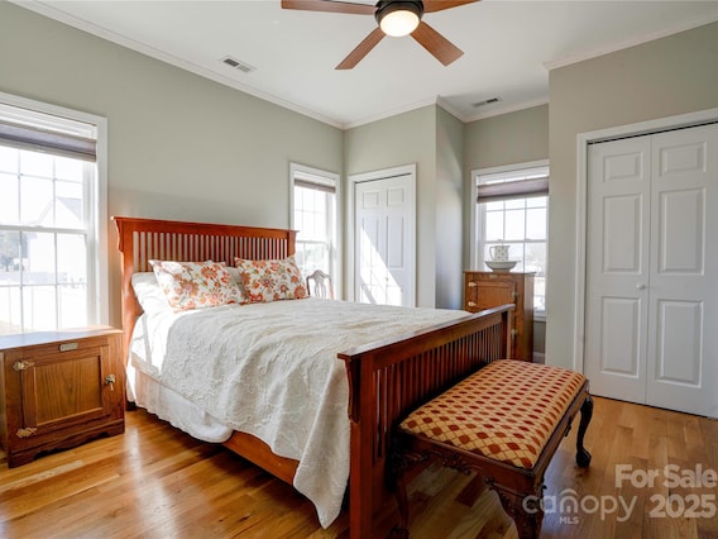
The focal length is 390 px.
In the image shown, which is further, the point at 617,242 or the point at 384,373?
the point at 617,242

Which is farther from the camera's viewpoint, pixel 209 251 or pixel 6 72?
pixel 209 251

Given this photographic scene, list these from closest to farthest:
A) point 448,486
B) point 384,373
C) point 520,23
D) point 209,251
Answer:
point 384,373 → point 448,486 → point 520,23 → point 209,251

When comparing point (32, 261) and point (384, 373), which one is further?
point (32, 261)

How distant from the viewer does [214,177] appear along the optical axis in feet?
11.9

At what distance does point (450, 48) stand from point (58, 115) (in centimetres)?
267

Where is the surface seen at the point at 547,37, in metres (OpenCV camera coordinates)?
(1.44, -1.78, 3.09)

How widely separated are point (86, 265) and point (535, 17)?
3712 mm

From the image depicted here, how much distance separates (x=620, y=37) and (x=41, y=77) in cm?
420

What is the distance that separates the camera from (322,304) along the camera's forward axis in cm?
312

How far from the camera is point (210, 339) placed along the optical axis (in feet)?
7.03

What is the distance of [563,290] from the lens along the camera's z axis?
3470 millimetres

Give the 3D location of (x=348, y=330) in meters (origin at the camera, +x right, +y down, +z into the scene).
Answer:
(-0.06, 0.31, 2.02)

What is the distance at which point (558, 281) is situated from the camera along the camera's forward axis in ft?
11.5

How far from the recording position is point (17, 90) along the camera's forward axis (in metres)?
2.45

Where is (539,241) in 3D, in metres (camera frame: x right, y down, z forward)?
(1.95, -0.31, 4.37)

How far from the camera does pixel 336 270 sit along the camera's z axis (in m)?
4.99

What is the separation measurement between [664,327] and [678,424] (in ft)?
2.30

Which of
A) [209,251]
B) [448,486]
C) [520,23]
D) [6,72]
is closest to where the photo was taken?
[448,486]

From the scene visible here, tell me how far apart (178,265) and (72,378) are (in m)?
0.98

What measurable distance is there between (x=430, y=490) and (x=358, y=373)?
942mm

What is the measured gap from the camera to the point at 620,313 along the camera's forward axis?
327 centimetres

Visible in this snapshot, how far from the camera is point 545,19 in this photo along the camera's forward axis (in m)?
2.86
